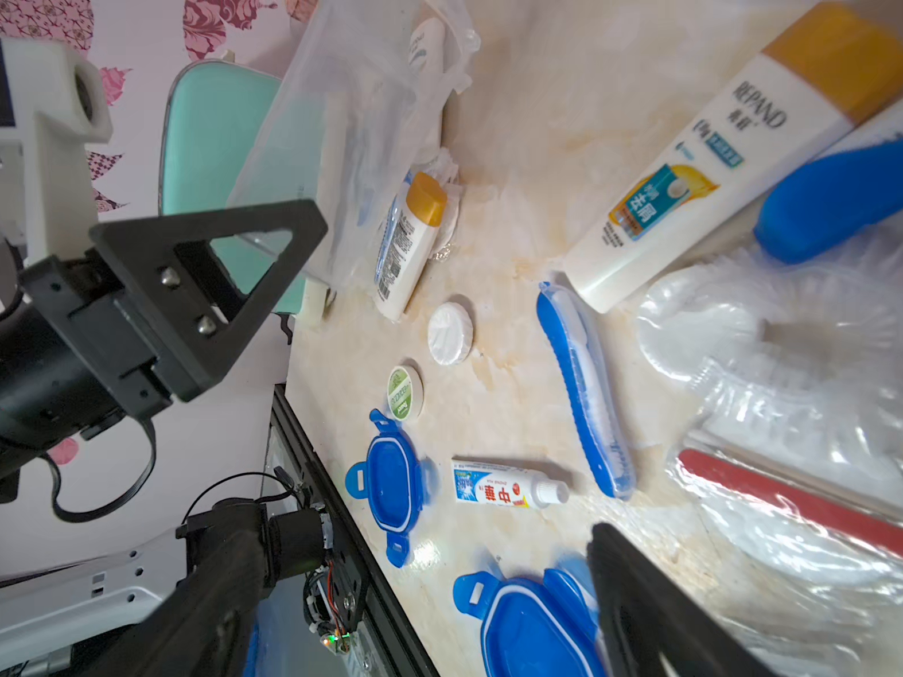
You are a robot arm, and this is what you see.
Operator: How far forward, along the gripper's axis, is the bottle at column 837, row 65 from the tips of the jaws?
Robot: 8.4 cm.
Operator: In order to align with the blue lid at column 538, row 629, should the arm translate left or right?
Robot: Right.
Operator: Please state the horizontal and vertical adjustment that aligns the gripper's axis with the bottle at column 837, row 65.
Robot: Right 13.1 cm and up 10.3 cm.
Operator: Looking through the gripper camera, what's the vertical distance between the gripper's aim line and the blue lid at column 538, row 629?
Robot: Down 15.6 cm.
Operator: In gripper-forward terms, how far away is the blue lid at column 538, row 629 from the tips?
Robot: 6.6 cm.
